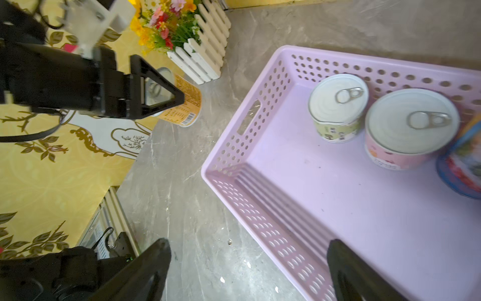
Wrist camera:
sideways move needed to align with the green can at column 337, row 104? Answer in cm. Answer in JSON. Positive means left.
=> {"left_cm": -12.8}
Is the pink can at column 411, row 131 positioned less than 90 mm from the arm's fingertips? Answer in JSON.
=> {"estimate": false}
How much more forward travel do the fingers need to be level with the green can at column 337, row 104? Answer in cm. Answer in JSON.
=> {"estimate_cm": 17.7}
